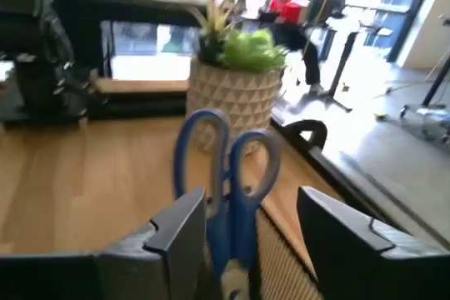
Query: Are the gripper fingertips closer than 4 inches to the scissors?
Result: yes
